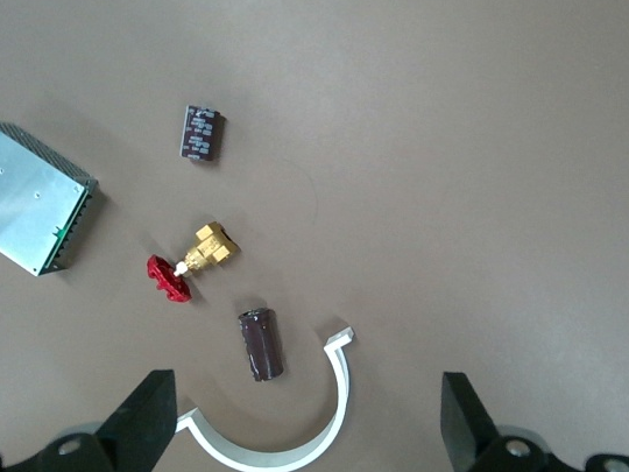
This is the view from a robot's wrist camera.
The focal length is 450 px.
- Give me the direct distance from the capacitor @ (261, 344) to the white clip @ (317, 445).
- 10.9 cm
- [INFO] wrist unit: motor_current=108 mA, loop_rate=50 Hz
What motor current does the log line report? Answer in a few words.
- 108 mA
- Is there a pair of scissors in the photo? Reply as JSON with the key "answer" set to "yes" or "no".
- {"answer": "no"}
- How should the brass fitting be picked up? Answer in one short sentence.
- Grip it firmly by its brass body rather than by the red handle, which may turn.
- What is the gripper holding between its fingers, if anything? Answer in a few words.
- Nothing, it's empty
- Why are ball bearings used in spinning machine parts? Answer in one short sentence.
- They reduce friction so that the parts can turn smoothly with less wear.
